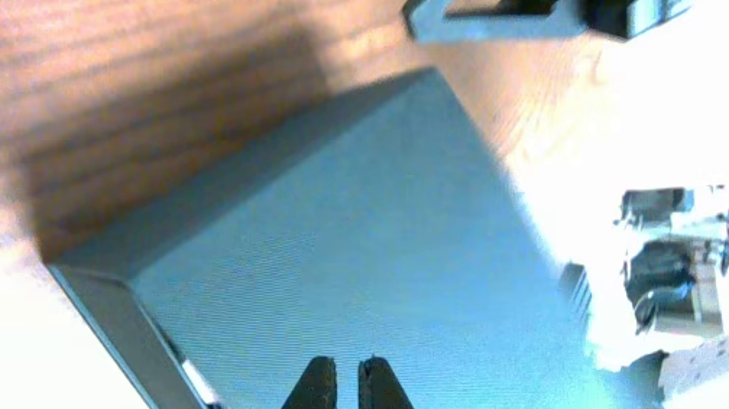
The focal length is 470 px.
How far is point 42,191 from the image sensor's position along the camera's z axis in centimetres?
19.4

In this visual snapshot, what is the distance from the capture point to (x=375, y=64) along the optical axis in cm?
36.3

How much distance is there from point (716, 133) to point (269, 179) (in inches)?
34.63

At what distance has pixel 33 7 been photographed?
19.6 centimetres

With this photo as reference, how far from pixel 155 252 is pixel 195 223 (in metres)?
0.017

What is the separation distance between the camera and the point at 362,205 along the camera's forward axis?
0.688ft

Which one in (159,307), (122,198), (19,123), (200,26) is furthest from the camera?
(200,26)

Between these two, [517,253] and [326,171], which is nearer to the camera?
[326,171]

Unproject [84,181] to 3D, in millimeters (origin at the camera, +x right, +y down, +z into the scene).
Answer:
(-126, -10, 207)

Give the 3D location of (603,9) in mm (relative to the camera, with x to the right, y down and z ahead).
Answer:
(100, -81, 199)

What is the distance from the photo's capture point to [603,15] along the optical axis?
200 mm

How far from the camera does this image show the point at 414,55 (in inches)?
15.89

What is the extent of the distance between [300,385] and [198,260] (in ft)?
0.291

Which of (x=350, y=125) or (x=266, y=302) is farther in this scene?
(x=350, y=125)

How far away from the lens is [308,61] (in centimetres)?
31.3

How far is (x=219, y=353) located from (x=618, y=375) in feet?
1.506

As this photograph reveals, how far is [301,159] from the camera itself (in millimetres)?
196

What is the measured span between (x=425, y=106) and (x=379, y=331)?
0.397 ft

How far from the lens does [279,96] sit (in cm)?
29.2

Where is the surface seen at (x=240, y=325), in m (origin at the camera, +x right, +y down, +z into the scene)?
(-0.043, 0.042, 0.159)

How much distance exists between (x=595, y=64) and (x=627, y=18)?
0.680 metres

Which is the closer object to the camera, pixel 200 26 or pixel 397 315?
pixel 397 315

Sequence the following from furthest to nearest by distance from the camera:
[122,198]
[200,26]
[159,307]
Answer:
[200,26] → [122,198] → [159,307]
